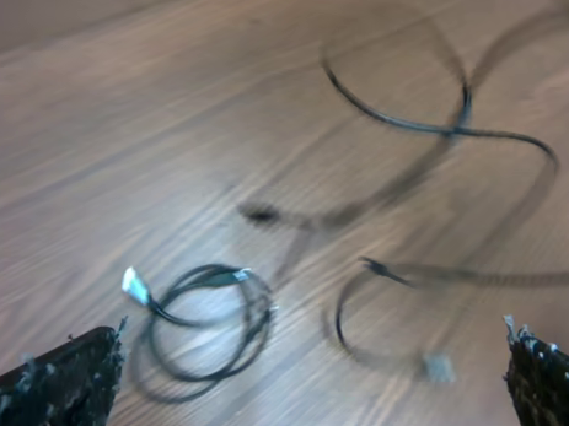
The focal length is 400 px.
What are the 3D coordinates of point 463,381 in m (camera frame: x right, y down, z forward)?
(0.211, 0.198, 0.451)

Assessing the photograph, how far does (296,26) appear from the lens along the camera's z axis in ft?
1.859

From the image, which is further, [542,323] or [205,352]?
[542,323]

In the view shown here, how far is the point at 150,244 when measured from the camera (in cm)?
42.6

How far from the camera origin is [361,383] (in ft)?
1.396

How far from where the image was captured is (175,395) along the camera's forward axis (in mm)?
385

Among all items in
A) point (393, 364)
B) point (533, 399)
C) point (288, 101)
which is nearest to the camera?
point (533, 399)

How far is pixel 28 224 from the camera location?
1.340 feet

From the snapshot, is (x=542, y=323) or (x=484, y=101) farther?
(x=484, y=101)

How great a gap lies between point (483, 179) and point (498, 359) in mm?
245

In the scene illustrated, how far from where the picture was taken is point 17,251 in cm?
39.8

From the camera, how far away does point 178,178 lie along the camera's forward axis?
456 mm

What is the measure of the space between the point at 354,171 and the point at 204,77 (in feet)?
0.726

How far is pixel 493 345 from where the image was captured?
0.473 metres

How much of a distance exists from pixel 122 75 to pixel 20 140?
12.9 cm

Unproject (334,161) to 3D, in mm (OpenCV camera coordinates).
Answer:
(65, -66, 508)

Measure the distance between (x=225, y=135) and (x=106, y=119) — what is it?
0.428ft

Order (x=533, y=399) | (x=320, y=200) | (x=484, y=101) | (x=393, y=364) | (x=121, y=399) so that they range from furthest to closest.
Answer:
(x=484, y=101) > (x=320, y=200) > (x=393, y=364) > (x=121, y=399) > (x=533, y=399)

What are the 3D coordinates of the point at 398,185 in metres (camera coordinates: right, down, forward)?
(0.152, -0.036, 0.518)

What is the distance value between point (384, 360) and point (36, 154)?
43.0cm

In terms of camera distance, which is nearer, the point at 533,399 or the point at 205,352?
the point at 533,399

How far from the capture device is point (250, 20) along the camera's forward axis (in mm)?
552

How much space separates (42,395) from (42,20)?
50.0 cm
